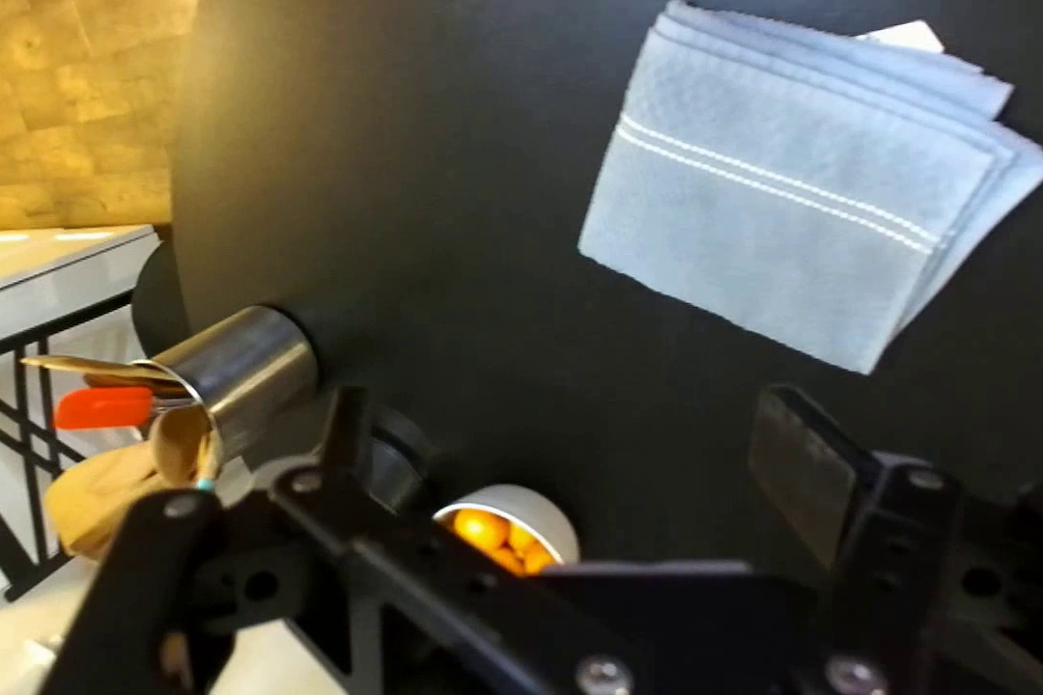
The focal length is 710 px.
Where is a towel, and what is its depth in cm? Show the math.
Position in the image: (814, 172)
Opposite edges: (625, 102), (975, 243)
Apparent span = sqrt((975 - 625)^2 + (243 - 102)^2) = 377 px
Physical span ≈ 22.1 cm
Depth = focal length * physical span / apparent span = 710 * 22.1 / 377 = 41.6 cm
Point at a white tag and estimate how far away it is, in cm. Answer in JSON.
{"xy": [909, 35], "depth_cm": 40.6}
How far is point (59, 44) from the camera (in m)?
1.986
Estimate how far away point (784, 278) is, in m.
0.478
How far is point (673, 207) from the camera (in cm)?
48.8
